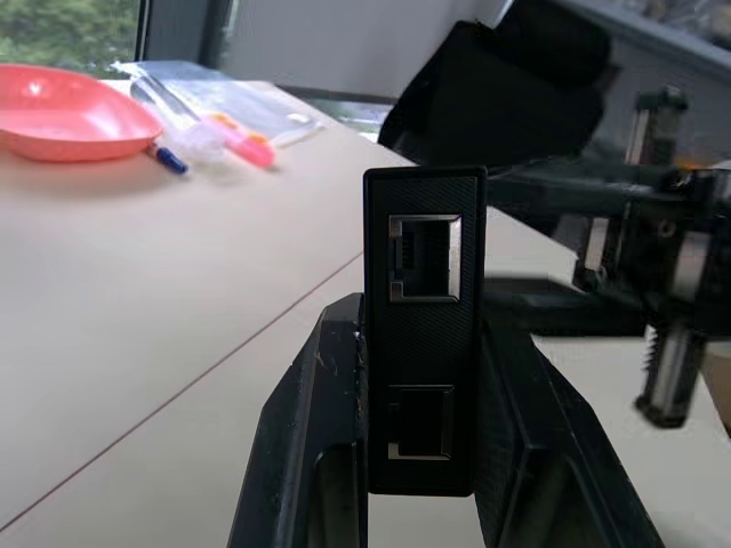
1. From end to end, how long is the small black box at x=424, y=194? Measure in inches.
2.4
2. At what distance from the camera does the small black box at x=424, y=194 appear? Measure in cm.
7.9
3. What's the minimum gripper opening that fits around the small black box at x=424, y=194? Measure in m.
0.020
